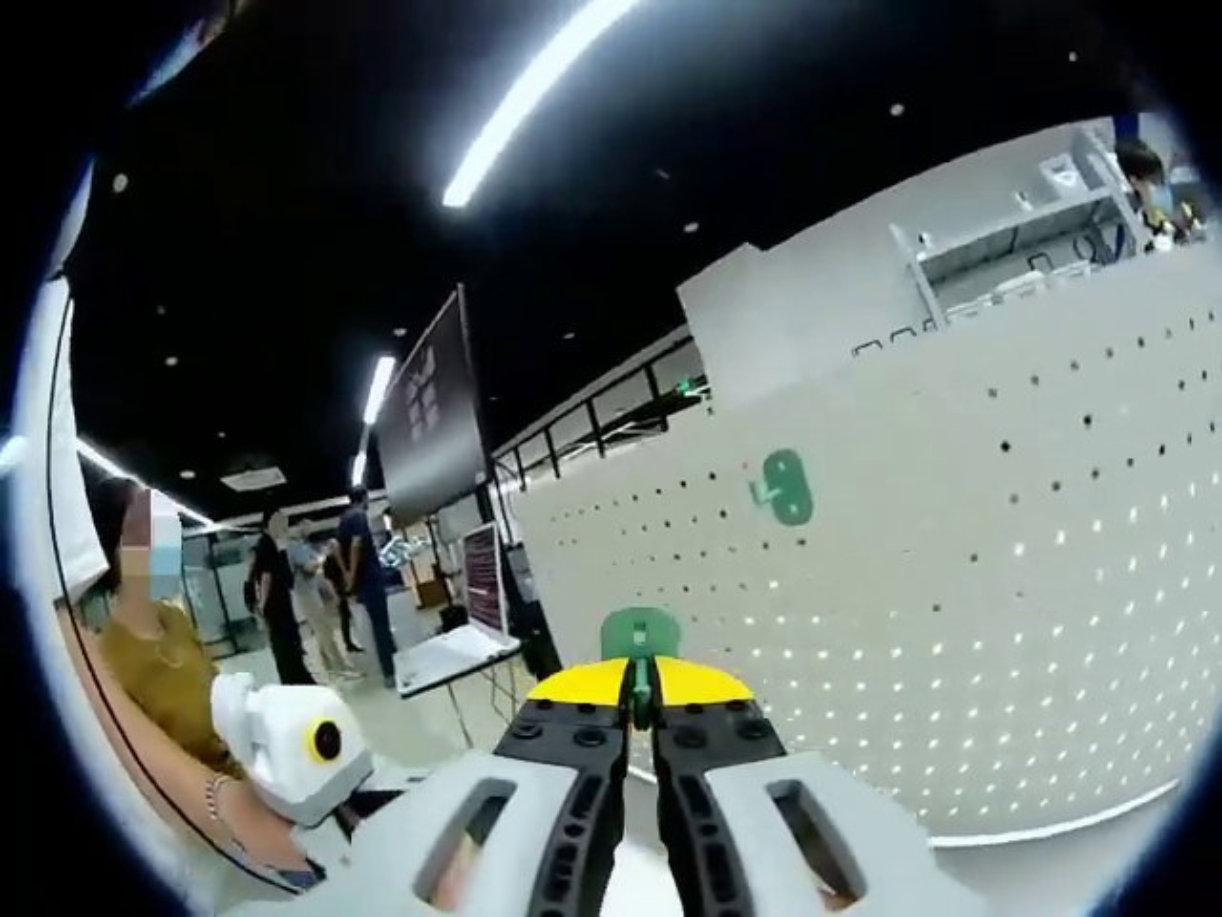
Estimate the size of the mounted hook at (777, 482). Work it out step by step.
Real size ≈ 4.5 cm
Opposite edges: (769, 455), (791, 527)
Size in the image = √((791 - 769)² + (527 - 455)²) = 75 px
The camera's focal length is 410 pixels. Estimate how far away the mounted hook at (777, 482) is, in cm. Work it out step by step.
Distance from the camera = focal length × real size / size in the image = 410 × 4.5 / 75 = 24.6 cm
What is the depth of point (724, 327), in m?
2.833
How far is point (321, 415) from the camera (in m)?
3.220
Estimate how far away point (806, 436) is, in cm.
21.3
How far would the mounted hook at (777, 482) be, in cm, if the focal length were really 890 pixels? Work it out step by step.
Distance from the camera = focal length × real size / size in the image = 890 × 4.5 / 75 = 53.4 cm
